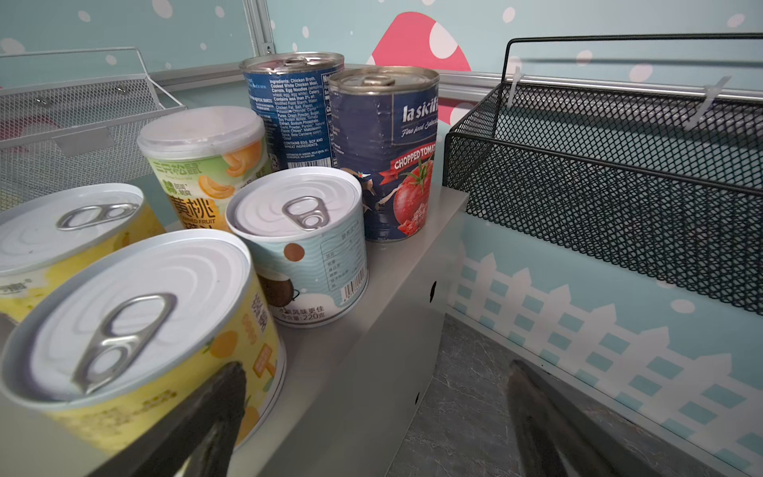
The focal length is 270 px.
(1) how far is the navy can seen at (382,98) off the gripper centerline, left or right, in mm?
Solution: Right by 7 millimeters
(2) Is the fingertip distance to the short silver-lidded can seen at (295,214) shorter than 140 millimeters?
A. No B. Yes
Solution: B. Yes
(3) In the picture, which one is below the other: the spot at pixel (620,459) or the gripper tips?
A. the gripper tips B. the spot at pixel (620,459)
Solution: B. the spot at pixel (620,459)
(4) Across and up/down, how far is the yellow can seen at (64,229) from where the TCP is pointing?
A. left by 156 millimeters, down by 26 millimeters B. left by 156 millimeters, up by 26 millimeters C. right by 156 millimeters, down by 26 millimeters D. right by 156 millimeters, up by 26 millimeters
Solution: B. left by 156 millimeters, up by 26 millimeters
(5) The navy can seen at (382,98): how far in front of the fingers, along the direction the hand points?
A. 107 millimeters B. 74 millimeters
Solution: A. 107 millimeters
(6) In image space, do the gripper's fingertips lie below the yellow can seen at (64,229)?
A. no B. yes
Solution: B. yes
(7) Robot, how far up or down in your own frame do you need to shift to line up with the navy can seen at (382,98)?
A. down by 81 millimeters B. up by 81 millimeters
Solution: B. up by 81 millimeters
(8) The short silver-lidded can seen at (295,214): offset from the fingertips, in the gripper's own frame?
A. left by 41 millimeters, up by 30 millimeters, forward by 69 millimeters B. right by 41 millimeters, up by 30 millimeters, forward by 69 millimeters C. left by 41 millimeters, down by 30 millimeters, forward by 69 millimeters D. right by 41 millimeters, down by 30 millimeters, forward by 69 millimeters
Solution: A. left by 41 millimeters, up by 30 millimeters, forward by 69 millimeters
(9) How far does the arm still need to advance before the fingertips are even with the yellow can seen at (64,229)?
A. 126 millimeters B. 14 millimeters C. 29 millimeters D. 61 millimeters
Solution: D. 61 millimeters
